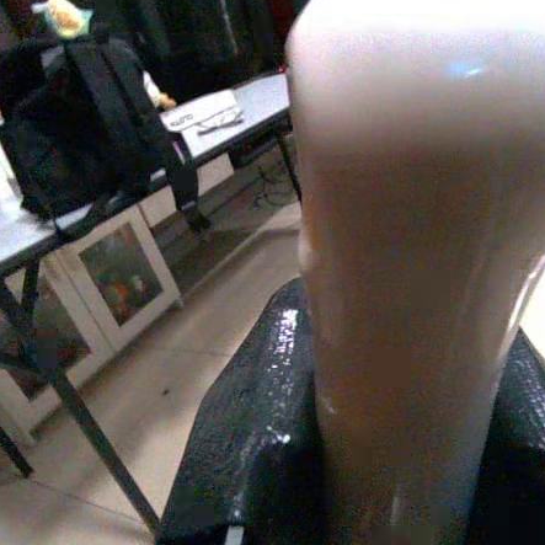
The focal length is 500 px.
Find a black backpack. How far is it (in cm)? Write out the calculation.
Position in the image: (65, 145)
Edge pixels: (14, 169), (160, 121)
Apparent size = √((160 − 14)² + (169 − 121)²) = 154 px
Real size ≈ 24.8 cm
Distance from the camera = focal length × real size / apparent size = 500 × 24.8 / 154 = 80.5 cm
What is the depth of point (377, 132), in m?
0.06
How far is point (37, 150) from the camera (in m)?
0.82
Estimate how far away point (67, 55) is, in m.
0.76
